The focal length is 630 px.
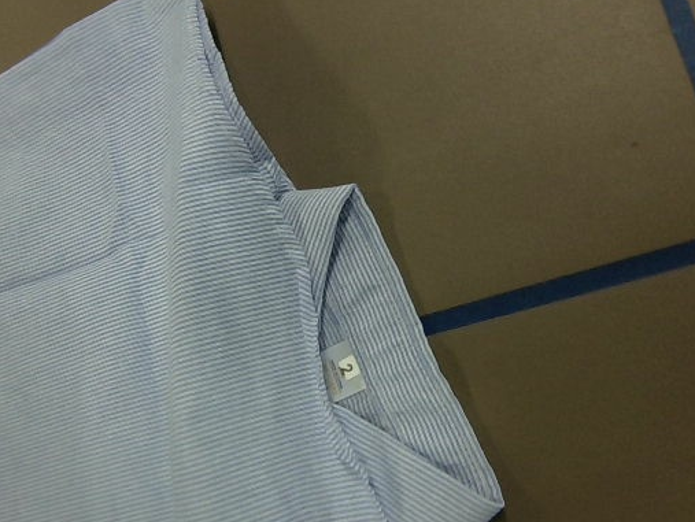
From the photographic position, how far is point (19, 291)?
38.6cm

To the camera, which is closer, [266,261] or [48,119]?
[266,261]

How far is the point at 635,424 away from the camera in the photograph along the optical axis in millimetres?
266

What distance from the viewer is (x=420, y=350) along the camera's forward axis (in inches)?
11.67

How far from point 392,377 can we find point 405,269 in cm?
5.2

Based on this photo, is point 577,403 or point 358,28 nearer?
point 577,403

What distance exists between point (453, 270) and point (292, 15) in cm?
16.7

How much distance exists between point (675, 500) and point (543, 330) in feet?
0.277

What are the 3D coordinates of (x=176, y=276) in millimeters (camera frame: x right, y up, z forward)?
(-88, -8, 324)

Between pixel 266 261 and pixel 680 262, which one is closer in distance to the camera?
pixel 680 262

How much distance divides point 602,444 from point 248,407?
0.532 feet

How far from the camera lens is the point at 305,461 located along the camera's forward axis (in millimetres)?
301

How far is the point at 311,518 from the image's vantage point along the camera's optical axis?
0.968ft

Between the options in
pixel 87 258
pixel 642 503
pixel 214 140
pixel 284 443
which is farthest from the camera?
pixel 87 258

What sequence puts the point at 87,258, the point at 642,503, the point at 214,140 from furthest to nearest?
the point at 87,258
the point at 214,140
the point at 642,503

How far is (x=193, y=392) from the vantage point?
0.321 m

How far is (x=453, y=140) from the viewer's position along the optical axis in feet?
1.012

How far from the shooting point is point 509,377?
28.5cm

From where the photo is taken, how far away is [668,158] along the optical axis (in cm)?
27.6

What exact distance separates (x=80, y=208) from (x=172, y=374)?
5.05 inches

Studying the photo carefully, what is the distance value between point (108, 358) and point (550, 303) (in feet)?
0.790

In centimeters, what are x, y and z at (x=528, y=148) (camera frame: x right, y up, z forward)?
(8.3, 5.2, 29.6)

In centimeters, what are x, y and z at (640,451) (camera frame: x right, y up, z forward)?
(12.2, -7.9, 26.4)
